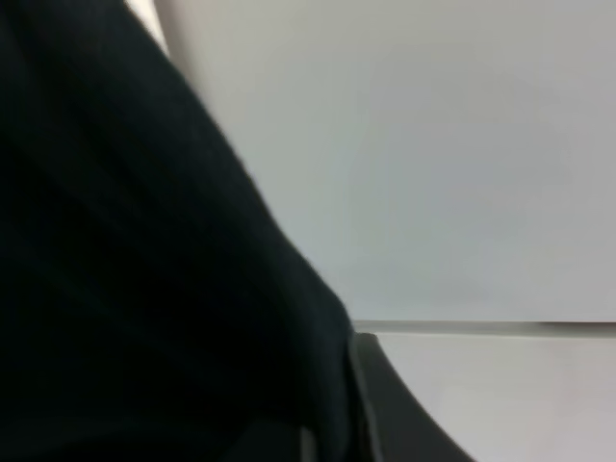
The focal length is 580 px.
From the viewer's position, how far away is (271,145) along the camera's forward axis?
0.321m

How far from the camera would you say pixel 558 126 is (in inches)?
9.21

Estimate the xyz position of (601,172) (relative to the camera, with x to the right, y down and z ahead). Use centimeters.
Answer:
(11.4, -2.3, 23.2)

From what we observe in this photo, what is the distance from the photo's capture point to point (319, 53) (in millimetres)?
282

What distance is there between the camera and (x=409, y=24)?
9.93 inches

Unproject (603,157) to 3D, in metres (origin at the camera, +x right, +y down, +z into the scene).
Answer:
(0.113, -0.029, 0.229)

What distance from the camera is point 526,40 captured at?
0.749ft

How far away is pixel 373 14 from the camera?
26.1cm

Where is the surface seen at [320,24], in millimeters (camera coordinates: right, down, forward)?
(5, -97, 275)

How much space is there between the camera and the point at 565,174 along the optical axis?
0.241 meters

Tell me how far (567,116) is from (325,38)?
11.4cm

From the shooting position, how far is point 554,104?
0.757 ft

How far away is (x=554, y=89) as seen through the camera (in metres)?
0.229
